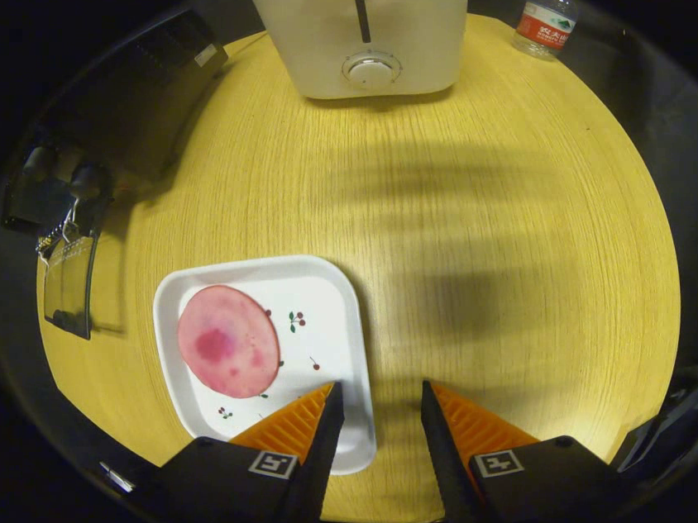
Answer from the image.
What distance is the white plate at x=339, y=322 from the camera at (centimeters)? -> approx. 14.2 centimeters
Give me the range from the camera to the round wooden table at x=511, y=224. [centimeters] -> approx. 13.3 centimeters
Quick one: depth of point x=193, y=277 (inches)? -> approx. 6.1 inches
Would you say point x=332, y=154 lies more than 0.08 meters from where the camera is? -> yes
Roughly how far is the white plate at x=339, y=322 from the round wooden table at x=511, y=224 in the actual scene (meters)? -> approx. 0.119 meters
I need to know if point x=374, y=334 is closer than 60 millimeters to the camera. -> no
